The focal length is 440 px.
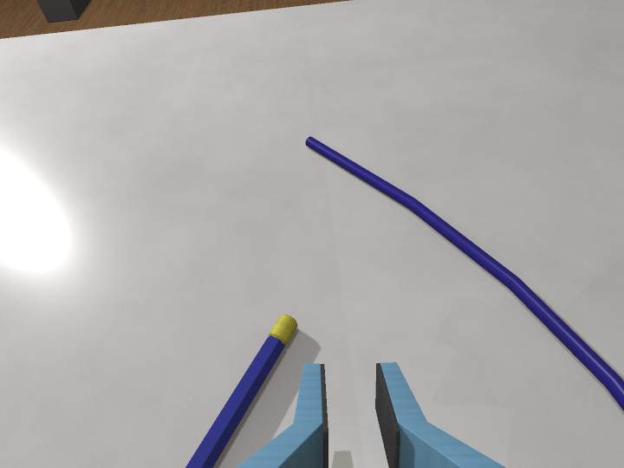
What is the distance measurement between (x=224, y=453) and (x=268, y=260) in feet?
0.302

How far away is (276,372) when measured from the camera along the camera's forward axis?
0.607 feet

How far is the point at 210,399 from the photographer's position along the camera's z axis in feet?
0.589

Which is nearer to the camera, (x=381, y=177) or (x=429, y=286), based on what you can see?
(x=429, y=286)

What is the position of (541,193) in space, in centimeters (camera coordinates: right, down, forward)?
(12.6, -2.2, 24.1)

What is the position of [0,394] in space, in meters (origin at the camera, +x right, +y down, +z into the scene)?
(-0.133, 0.069, 0.188)

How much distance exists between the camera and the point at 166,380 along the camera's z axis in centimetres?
18.6

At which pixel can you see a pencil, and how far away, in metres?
[243,394], 0.171 metres

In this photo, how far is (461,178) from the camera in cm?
25.4

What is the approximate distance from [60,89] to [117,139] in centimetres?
10.3

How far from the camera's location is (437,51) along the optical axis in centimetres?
35.5

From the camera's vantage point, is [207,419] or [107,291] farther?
[107,291]

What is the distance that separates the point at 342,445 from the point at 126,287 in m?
0.130

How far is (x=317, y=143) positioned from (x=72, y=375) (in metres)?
0.181

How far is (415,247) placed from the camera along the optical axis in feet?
0.733

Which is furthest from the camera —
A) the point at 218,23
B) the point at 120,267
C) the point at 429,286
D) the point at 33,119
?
the point at 218,23

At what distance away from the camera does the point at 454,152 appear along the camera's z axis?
270mm

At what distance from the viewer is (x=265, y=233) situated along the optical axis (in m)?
0.238
